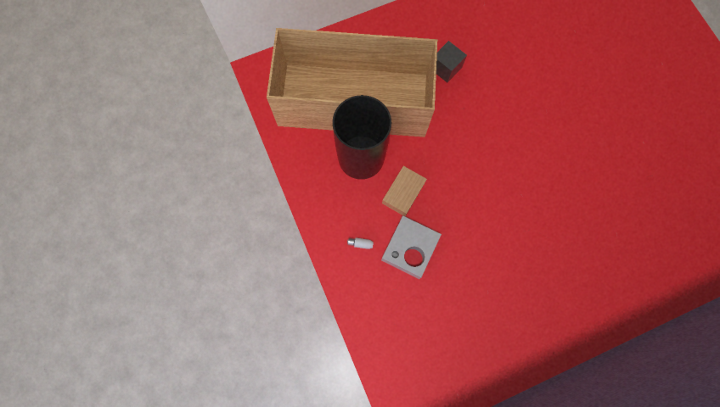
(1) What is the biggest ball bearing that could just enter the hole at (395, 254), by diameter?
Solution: 1.3 centimeters.
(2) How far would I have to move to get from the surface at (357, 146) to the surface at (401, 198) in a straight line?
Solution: 14.2 centimeters.
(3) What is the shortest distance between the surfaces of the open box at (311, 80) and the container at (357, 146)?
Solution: 0.5 centimeters.
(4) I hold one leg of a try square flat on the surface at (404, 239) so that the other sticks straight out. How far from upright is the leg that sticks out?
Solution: 0 degrees.
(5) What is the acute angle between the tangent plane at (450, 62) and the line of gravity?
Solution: 89 degrees.
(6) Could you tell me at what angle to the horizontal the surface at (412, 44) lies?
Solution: 90 degrees.
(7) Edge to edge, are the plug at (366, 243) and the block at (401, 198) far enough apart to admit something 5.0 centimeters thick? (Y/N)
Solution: Y.
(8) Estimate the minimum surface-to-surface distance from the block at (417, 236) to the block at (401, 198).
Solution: 0.8 centimeters.
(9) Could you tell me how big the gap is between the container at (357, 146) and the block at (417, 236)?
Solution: 10.0 centimeters.
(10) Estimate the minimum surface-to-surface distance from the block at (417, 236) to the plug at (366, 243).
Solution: 2.4 centimeters.
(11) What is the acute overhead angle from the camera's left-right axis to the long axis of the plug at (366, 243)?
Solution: 8 degrees.
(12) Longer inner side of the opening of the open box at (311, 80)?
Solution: 28.7 centimeters.
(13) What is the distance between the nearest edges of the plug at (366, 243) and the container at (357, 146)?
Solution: 11.7 centimeters.
